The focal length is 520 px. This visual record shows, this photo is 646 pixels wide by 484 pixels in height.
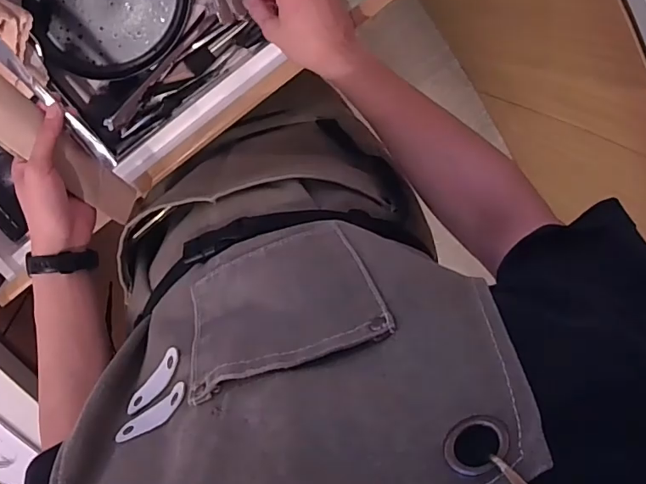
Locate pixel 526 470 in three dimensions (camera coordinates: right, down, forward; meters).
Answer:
(0.080, 0.087, 0.174)

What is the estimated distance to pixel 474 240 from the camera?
42.3cm

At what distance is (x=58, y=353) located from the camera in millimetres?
418

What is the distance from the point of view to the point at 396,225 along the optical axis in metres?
0.44

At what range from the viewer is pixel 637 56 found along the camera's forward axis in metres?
0.62

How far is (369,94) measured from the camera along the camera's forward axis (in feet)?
1.57

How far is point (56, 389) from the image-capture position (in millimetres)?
412

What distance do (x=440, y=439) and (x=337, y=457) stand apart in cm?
4.4

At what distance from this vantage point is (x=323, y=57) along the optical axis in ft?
1.62

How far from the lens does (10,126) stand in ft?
1.34

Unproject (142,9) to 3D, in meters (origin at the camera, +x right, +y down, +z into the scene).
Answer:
(-0.217, -0.289, 0.574)

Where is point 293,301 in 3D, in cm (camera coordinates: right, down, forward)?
(-1.7, 3.5, 30.6)

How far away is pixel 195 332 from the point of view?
0.33m
